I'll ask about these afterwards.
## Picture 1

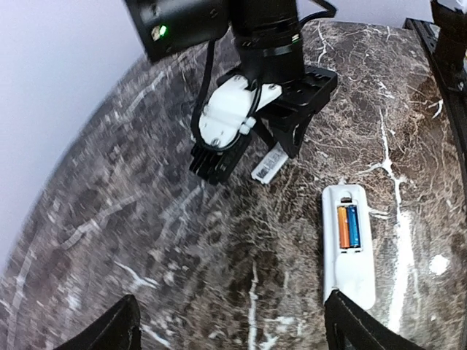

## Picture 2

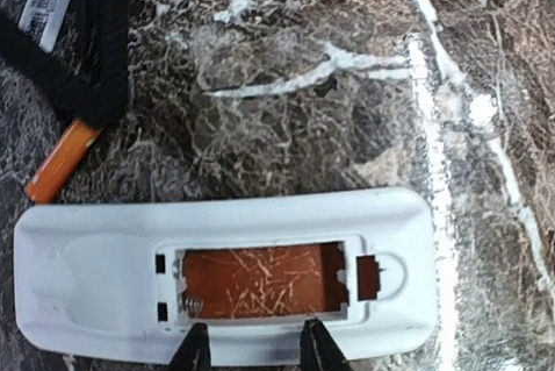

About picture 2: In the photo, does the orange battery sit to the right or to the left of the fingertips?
left

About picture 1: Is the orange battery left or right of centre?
right

